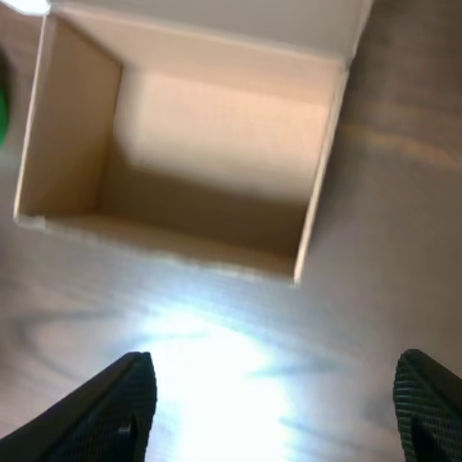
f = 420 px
range to the box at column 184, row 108 from gripper tips (cm): 31
